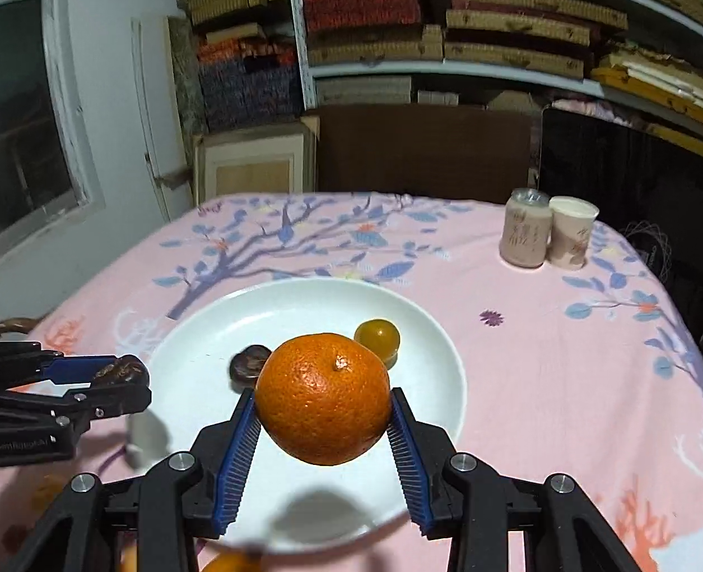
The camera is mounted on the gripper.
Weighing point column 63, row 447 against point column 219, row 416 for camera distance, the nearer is point column 63, row 447.
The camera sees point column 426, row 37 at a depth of 99.7 cm.
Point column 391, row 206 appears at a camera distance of 58.5 cm.
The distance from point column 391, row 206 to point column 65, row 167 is 134.6 cm.
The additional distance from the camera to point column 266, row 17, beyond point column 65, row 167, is 31.7 cm.
